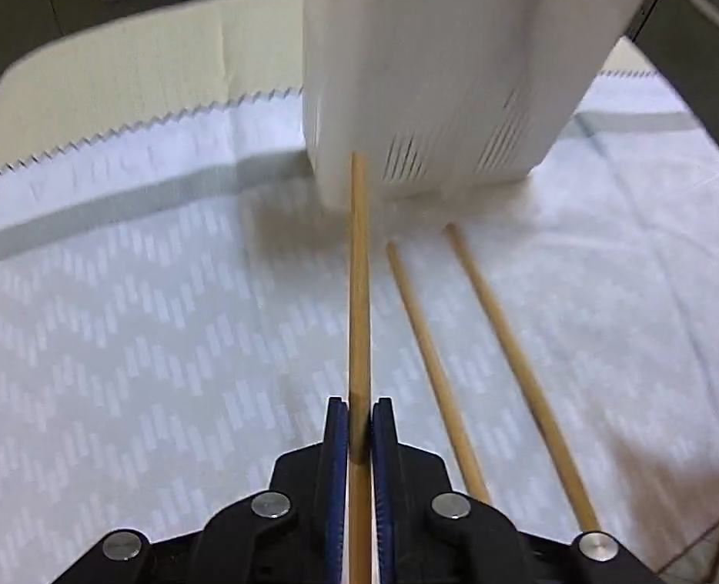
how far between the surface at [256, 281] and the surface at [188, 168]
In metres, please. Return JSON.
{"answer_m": 0.085}
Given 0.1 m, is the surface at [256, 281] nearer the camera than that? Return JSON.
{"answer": false}
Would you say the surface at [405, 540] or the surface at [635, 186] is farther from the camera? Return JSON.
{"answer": "surface at [635, 186]"}
